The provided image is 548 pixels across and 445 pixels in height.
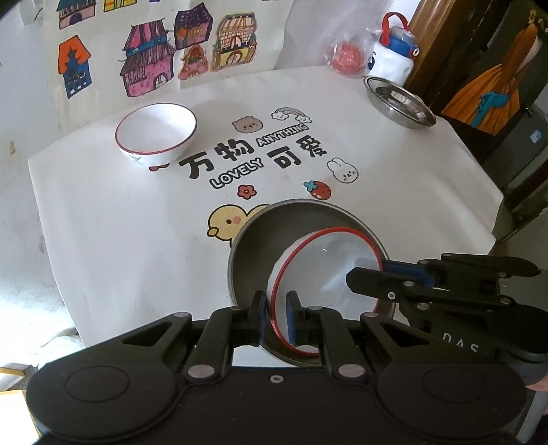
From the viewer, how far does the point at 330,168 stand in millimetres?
301

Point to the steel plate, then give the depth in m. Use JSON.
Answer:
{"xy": [274, 226], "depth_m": 0.182}

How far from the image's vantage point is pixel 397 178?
32.7 cm

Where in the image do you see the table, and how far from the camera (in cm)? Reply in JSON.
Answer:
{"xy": [120, 223], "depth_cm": 20.8}

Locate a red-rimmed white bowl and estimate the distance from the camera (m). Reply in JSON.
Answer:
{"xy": [322, 270], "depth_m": 0.171}

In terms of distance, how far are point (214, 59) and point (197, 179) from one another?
222 millimetres

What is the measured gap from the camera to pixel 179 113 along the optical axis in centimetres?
25.0

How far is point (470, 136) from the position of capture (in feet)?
2.954

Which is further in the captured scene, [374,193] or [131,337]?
[374,193]

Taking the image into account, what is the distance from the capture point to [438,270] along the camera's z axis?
157 millimetres

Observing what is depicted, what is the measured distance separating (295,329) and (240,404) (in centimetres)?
6.1

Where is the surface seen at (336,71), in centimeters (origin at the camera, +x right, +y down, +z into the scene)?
(13.0, -35.6, 45.9)

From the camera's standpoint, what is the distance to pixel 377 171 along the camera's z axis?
322mm

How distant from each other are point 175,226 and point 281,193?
0.368 feet

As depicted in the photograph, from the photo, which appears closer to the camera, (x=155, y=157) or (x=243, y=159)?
(x=155, y=157)

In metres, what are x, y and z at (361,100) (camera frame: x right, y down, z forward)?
(0.164, -0.261, 0.423)

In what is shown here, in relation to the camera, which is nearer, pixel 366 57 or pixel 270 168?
pixel 270 168

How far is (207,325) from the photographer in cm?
9.1

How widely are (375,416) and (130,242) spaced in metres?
0.222

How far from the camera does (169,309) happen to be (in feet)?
0.601
